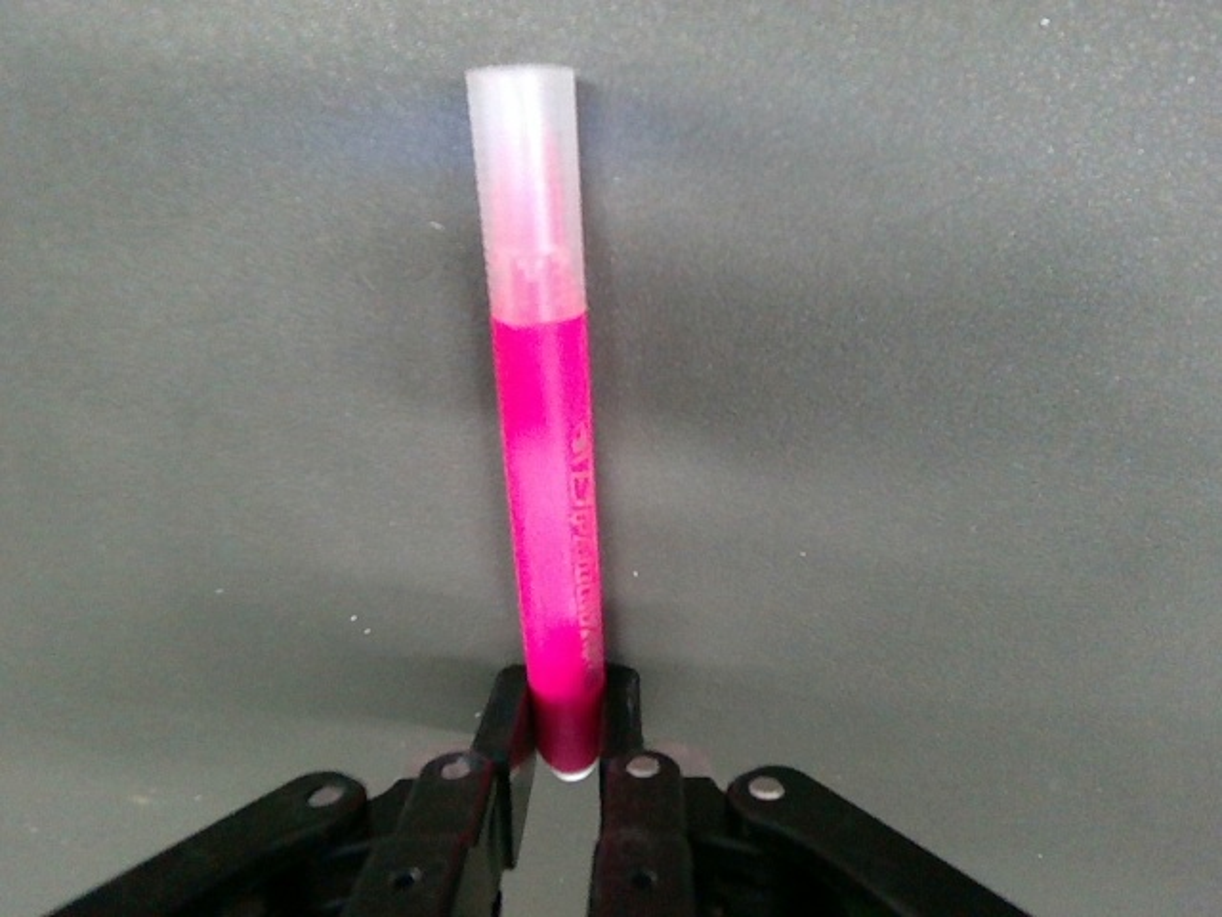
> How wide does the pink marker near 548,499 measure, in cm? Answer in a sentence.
It's about 1.5 cm across.
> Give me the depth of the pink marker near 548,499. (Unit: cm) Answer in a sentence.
The camera is 12.4 cm from the pink marker near 548,499.
